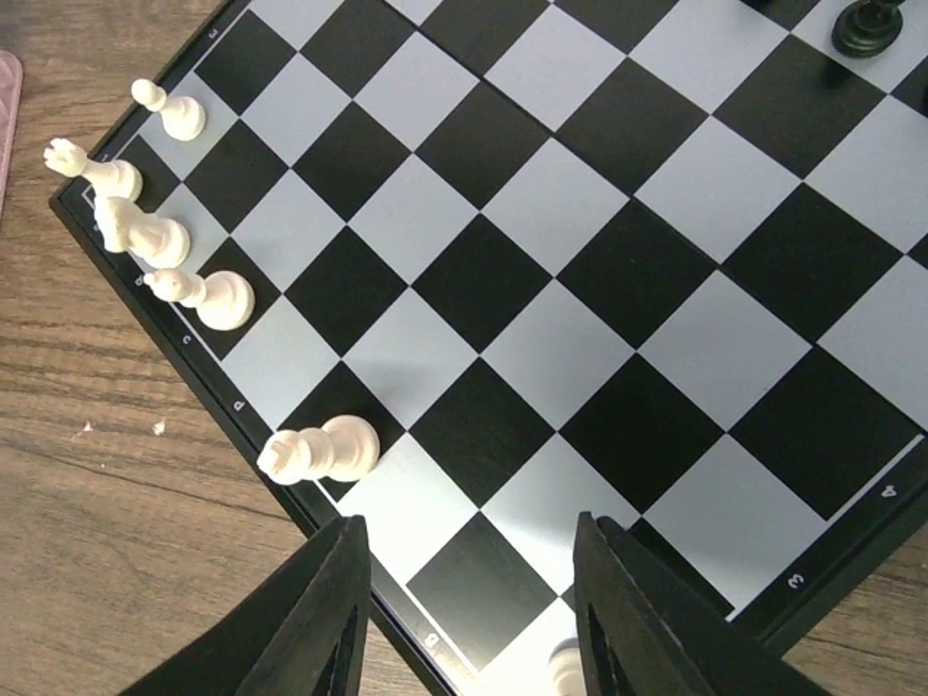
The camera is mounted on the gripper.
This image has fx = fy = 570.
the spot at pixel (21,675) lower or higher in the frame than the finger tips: lower
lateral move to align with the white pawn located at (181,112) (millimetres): 104 to the left
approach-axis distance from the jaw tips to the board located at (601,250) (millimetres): 89
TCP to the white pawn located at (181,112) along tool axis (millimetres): 145
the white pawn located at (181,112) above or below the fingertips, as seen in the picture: above
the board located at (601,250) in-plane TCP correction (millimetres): 38 to the right and 28 up
